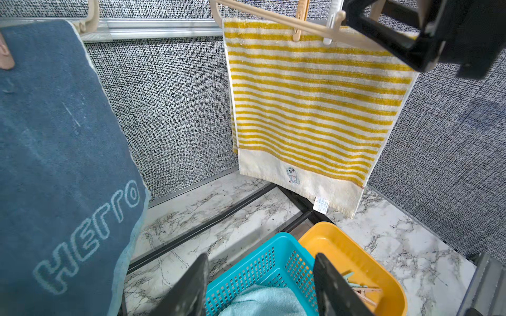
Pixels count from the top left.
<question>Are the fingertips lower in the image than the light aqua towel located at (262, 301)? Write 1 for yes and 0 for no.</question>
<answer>0.</answer>
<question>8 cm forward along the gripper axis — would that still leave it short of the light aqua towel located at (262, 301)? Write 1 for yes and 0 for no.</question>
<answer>1</answer>
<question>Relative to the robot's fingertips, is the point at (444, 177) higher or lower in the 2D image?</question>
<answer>Higher.</answer>
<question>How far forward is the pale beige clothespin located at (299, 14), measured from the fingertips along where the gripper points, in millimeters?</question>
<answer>About 283 mm.</answer>
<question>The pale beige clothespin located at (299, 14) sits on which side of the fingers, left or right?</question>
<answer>Right.</answer>
